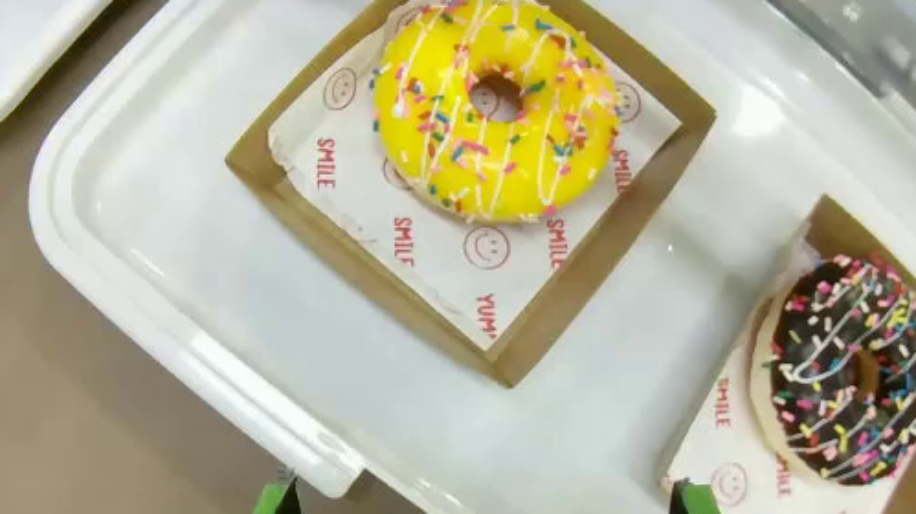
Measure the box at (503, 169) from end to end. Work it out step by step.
Real size ≈ 13.7 cm
Edges: (337, 37), (617, 260)
Size in the image = √((617 − 337)² + (260 − 37)²) = 358 px
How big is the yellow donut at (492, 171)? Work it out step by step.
Real size ≈ 8.9 cm
Edges: (385, 64), (608, 153)
Size in the image = √((608 − 385)² + (153 − 64)²) = 240 px
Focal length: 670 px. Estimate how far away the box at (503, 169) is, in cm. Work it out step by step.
Depth = focal length × real size ÷ size in the image = 670 × 13.7 ÷ 358 = 25.6 cm
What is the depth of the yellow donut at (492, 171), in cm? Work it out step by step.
Depth = focal length × real size ÷ size in the image = 670 × 8.9 ÷ 240 = 24.8 cm
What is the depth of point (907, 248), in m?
0.29
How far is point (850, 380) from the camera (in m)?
0.24
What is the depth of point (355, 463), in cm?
22.8
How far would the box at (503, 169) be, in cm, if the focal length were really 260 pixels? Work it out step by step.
Depth = focal length × real size ÷ size in the image = 260 × 13.7 ÷ 358 = 9.9 cm
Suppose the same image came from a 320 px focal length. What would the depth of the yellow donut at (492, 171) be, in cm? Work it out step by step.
Depth = focal length × real size ÷ size in the image = 320 × 8.9 ÷ 240 = 11.9 cm
